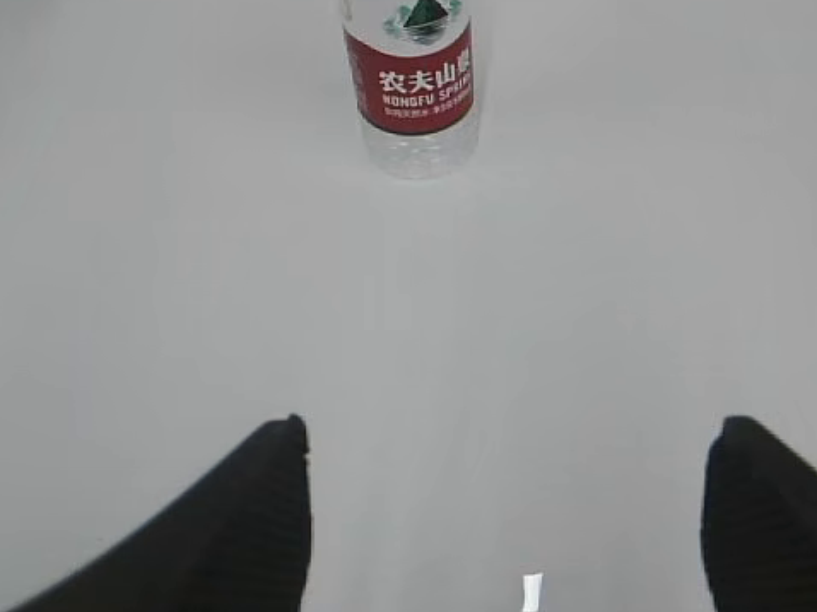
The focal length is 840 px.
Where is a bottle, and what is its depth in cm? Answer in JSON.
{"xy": [407, 45], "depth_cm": 39.1}
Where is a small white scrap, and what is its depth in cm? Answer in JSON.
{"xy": [535, 590], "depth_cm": 32.5}
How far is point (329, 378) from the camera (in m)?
0.383
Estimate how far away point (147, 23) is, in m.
0.544
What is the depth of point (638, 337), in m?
0.397
